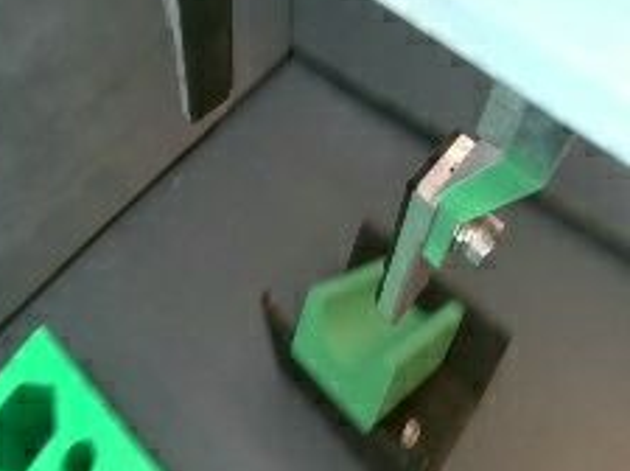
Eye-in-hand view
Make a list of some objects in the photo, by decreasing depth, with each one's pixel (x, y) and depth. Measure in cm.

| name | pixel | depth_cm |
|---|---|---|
| metal bolt | [410, 433] | 28.7 |
| green U-shaped block | [348, 349] | 25.3 |

